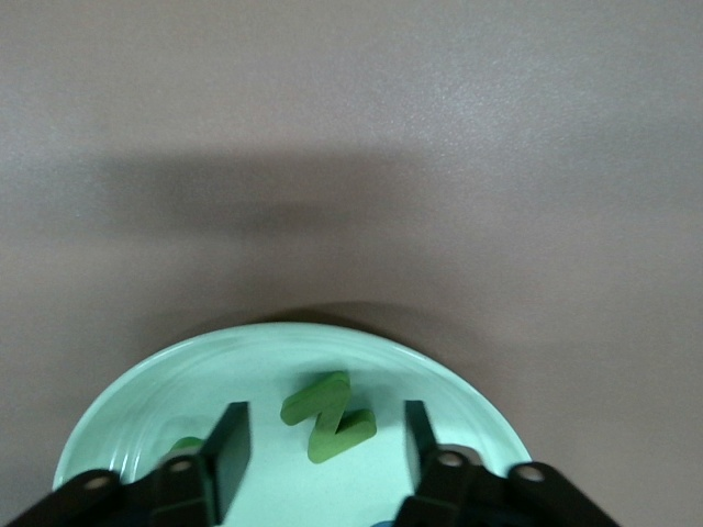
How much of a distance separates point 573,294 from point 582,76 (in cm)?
7.9

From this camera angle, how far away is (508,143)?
0.494 ft

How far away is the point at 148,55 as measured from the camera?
147mm

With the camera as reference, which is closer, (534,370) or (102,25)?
(102,25)

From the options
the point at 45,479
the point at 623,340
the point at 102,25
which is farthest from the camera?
the point at 45,479

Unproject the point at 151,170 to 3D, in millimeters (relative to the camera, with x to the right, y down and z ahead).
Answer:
(-76, -35, 157)

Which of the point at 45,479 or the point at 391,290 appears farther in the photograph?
the point at 45,479

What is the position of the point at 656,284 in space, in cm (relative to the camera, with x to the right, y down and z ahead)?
(11.6, 0.8, 16.1)

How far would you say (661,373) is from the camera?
0.170 metres

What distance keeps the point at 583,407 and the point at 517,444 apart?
4.3 centimetres

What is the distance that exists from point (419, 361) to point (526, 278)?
0.055 meters

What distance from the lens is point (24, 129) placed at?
0.155 metres

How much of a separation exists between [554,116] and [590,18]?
0.032 meters

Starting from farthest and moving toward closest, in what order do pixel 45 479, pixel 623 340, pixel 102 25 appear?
pixel 45 479 → pixel 623 340 → pixel 102 25

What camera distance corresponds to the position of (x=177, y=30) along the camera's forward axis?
0.145 meters

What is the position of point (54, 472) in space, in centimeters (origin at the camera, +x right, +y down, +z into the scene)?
(-13.6, 9.4, 19.1)

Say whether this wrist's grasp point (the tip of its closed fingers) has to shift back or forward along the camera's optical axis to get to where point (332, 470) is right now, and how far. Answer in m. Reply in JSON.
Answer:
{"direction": "forward", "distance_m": 0.019}

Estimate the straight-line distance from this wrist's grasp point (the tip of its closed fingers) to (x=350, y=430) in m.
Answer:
0.014

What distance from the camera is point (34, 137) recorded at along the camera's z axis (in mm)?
155

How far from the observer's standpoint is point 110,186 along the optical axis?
15.9 cm

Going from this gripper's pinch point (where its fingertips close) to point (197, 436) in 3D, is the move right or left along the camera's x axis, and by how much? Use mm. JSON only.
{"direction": "left", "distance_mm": 56}

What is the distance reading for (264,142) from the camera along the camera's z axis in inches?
6.04

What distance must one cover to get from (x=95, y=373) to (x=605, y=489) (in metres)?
0.227

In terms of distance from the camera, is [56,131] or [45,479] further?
[45,479]

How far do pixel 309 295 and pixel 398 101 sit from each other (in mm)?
79

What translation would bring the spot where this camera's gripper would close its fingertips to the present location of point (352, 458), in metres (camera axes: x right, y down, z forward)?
(0.010, 0.023, 0.017)

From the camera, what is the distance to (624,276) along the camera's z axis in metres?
0.161
